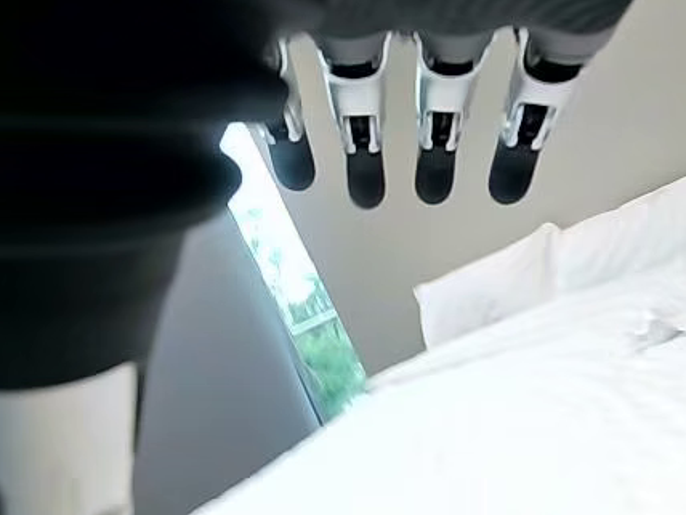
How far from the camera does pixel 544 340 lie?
3.513 feet

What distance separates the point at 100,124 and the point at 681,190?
134.3 centimetres

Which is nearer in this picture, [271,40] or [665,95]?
[271,40]

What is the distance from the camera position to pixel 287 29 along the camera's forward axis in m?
0.073

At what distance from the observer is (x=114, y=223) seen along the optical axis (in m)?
0.067

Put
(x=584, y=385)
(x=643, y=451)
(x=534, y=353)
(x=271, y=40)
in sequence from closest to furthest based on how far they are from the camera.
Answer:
(x=271, y=40), (x=643, y=451), (x=584, y=385), (x=534, y=353)

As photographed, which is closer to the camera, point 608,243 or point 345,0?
point 345,0

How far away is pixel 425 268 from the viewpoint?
1727 mm

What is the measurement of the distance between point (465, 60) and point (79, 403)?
12.8 centimetres

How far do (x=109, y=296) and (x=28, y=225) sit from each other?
0.044 feet

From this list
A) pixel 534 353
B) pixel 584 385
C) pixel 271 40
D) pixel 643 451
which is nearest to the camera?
pixel 271 40

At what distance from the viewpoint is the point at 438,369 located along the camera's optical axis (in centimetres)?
130.3

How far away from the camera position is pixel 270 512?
2.936 ft

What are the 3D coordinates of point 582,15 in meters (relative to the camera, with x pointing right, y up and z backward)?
(0.044, 0.044, -0.091)

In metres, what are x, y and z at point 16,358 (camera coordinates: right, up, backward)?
(-0.042, -0.013, -0.069)

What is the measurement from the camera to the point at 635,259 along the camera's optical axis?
3.753 feet

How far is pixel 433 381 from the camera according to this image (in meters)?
1.237

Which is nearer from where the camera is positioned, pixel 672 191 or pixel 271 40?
pixel 271 40

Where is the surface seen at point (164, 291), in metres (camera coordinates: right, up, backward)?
(-0.027, -0.005, -0.080)

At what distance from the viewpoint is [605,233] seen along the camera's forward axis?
1.229 meters

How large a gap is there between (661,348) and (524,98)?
2.619 feet

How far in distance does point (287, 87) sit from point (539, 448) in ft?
2.163

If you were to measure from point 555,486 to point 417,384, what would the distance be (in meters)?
0.761
